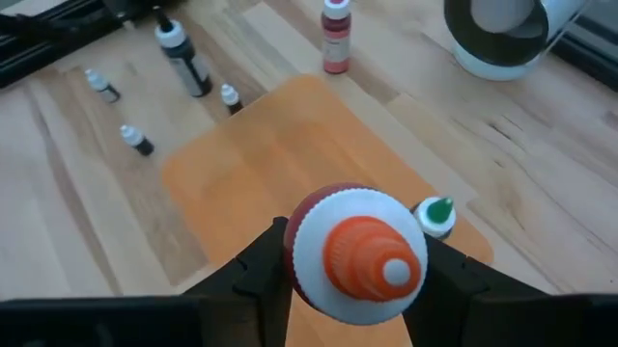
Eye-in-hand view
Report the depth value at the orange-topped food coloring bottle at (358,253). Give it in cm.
Around 6.3 centimeters.
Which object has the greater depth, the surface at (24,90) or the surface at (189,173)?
The surface at (24,90).
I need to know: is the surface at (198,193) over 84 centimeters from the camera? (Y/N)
N.
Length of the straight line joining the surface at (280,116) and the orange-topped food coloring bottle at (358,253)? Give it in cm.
Around 34.5 centimeters.
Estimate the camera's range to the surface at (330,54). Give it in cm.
Around 38.7 centimeters.
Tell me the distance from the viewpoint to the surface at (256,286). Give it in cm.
Around 6.2 centimeters.
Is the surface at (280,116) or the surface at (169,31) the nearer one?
The surface at (169,31).
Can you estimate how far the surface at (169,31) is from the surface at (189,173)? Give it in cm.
Around 15.7 centimeters.
